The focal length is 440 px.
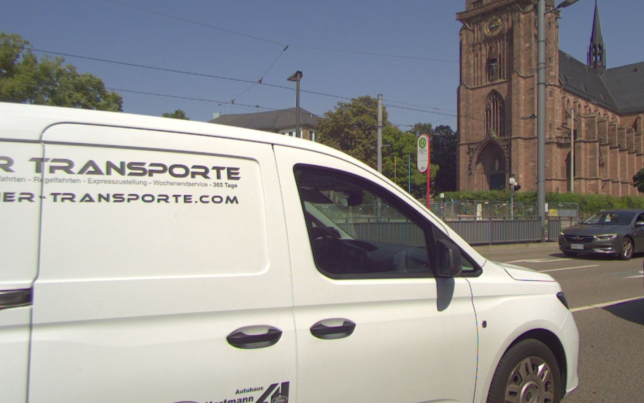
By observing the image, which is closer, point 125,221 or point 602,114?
point 125,221

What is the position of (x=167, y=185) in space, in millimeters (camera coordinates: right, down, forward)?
(-596, -60, 1719)

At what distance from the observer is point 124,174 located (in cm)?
172

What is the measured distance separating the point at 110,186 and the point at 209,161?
1.27 ft

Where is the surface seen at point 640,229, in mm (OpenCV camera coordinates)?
(4045, 346, 5508)

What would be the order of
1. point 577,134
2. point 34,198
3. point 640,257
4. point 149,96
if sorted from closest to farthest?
point 34,198, point 149,96, point 640,257, point 577,134

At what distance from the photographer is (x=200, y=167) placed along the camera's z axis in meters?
1.88

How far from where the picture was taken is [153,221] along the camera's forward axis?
1.63 metres

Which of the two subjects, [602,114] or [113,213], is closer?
[113,213]

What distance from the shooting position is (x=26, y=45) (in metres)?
1.57

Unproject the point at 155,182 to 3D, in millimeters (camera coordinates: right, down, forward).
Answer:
(-665, -71, 1782)

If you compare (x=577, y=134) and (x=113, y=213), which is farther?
(x=577, y=134)

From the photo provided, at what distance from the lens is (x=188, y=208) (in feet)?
5.65

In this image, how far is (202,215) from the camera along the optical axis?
171 centimetres

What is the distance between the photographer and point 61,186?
1.57 metres

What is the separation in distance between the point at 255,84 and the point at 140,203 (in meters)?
0.69

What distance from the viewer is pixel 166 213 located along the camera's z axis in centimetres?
166

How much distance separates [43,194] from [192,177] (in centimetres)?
51

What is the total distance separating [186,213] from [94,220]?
0.34 metres

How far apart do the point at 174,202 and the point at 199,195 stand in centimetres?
10

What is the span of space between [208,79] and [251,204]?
1.80 ft

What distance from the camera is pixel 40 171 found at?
1591 millimetres

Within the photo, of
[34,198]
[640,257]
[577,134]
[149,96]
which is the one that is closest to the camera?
[34,198]
